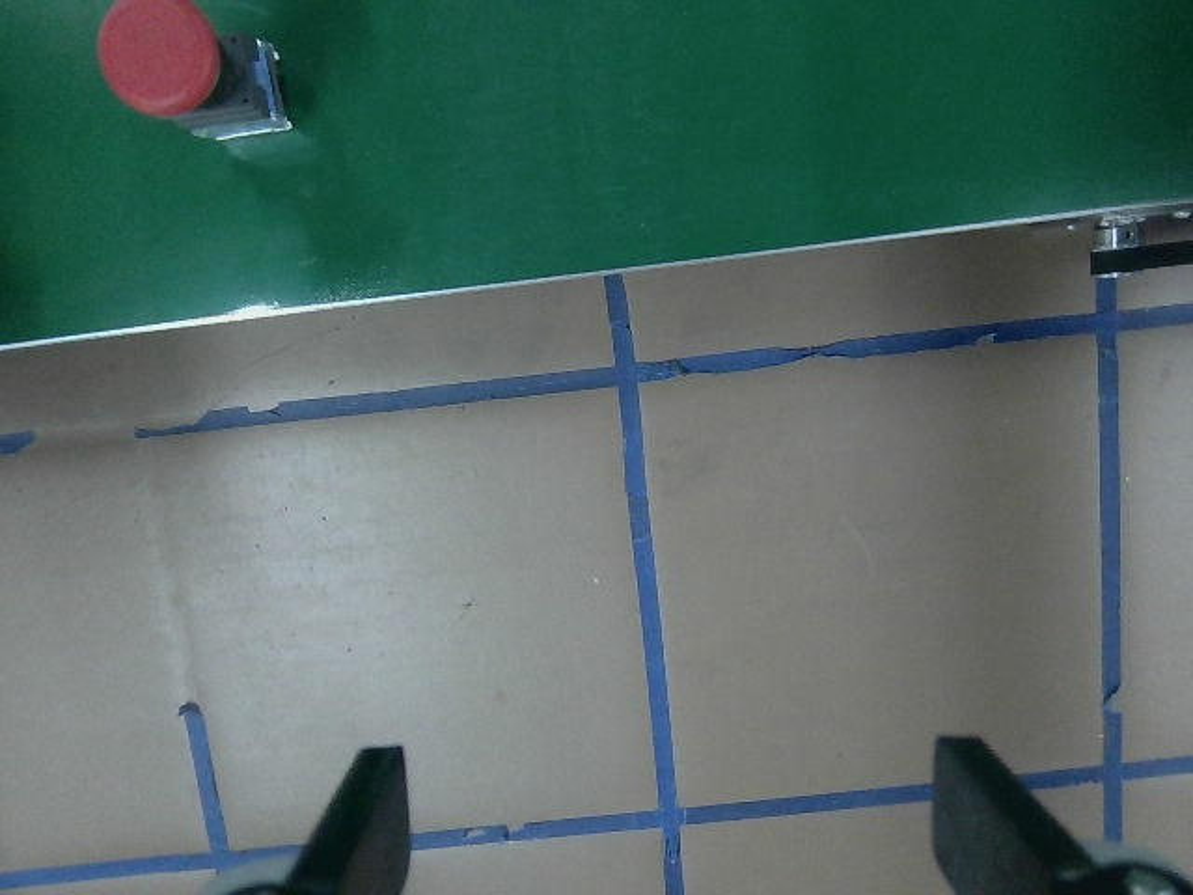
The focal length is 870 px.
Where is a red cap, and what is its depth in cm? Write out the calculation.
Position in the image: (159, 45)
Edges: (99, 58), (219, 58)
Apparent size = 219 - 99 = 120 px
True size: about 3.8 cm
Distance from the camera = focal length * true size / apparent size = 870 * 3.8 / 120 = 27.6 cm
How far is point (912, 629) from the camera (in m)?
0.450
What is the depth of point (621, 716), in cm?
45.9
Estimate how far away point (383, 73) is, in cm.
34.1
